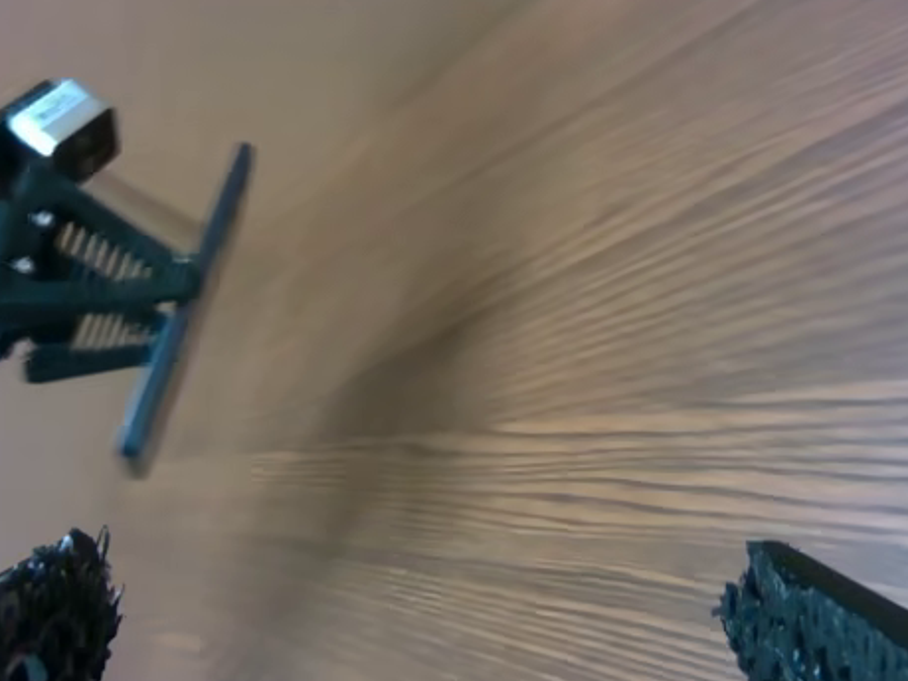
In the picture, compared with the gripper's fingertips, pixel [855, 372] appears higher.
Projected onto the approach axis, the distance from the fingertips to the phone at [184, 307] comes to 18.0 cm.
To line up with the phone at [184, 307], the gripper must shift left.
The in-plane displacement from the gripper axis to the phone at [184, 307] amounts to 10.8 cm left and 3.1 cm down.
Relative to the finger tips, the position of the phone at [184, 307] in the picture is higher.
